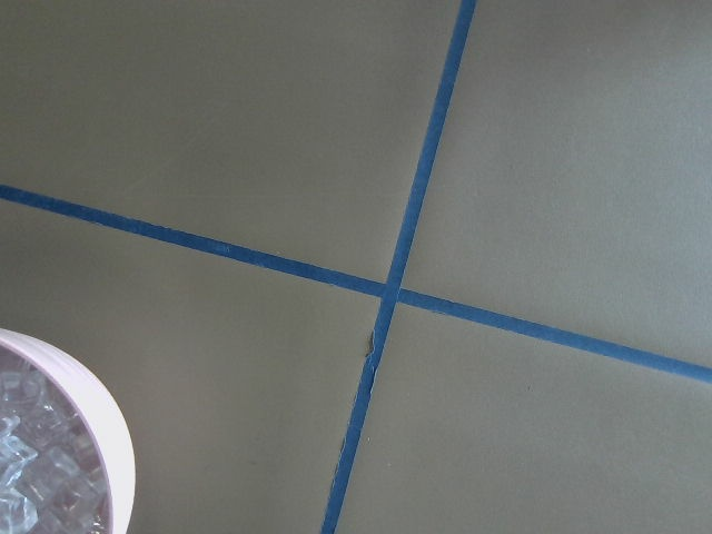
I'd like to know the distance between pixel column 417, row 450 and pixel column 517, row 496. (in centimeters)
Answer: 7.6
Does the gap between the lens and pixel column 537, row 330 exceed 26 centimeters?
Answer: Yes
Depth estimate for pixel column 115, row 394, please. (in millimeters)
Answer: 359
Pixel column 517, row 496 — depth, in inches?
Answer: 14.0
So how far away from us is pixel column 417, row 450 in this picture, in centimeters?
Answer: 35.7
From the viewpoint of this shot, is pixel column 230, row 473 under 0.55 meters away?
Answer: Yes
